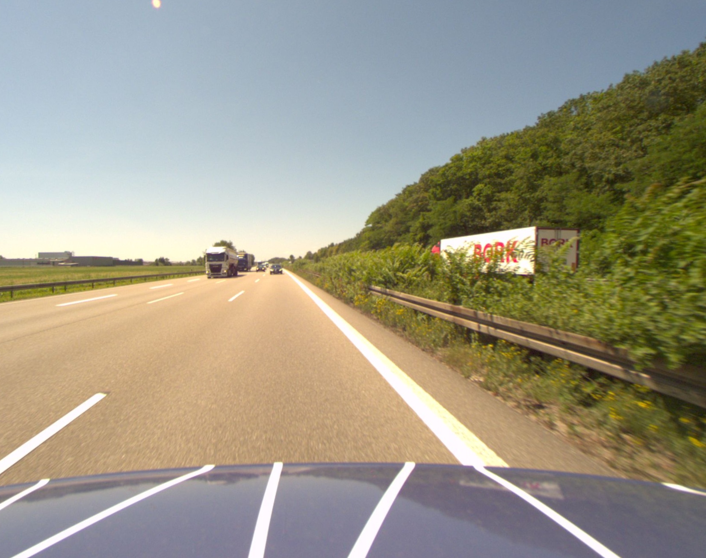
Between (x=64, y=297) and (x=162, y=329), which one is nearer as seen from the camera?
(x=162, y=329)

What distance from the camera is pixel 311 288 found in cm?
2397

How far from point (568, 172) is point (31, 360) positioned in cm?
6108

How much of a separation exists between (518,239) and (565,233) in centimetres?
425

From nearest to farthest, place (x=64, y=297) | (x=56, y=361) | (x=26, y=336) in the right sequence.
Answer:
1. (x=56, y=361)
2. (x=26, y=336)
3. (x=64, y=297)

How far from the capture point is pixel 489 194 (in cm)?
7174

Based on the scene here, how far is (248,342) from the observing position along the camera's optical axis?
7.92m

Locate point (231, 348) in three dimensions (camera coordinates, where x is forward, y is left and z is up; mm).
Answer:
(7408, 2456, -1386)

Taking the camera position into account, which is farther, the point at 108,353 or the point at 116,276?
the point at 116,276

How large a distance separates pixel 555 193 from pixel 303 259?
110 ft

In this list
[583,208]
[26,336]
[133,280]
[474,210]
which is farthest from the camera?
[474,210]

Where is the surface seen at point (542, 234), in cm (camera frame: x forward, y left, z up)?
(2515, -1054, 260)

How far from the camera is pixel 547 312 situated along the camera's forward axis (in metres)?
5.46

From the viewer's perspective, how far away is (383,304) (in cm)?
1155

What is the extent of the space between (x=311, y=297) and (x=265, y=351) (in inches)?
431

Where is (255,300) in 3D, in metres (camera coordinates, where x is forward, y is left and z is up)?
(16.80, 4.47, -0.97)

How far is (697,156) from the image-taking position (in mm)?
34480

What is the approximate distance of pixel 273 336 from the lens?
28.6 feet

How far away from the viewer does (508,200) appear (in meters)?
66.1

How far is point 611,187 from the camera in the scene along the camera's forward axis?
4482 centimetres

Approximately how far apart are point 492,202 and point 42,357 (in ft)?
249

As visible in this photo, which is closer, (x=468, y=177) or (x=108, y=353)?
(x=108, y=353)

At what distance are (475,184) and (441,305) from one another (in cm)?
7705
